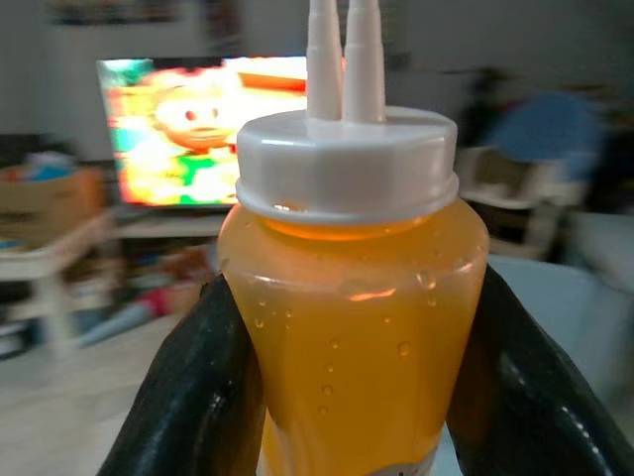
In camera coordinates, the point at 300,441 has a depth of 7.1 cm.
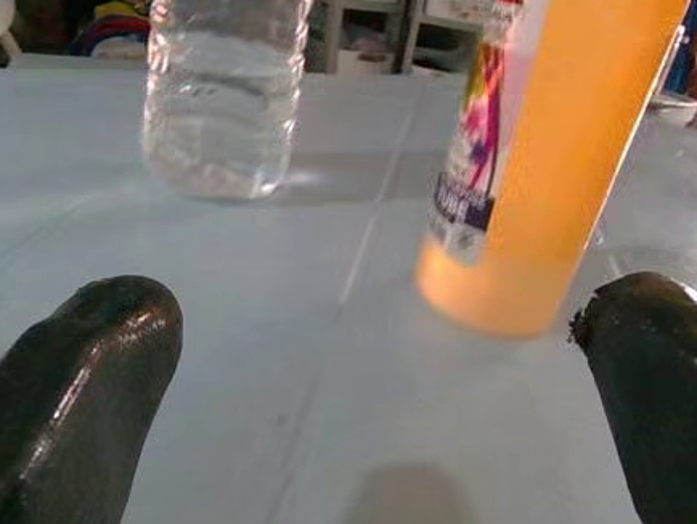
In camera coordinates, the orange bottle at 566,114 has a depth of 19.5 cm.
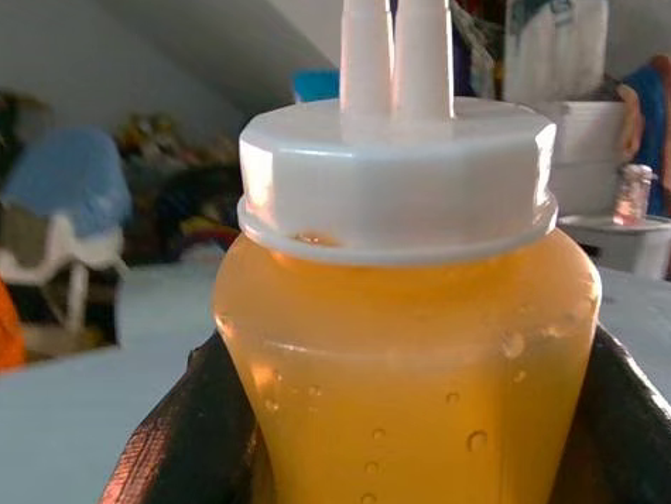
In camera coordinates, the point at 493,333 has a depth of 5.7 cm.
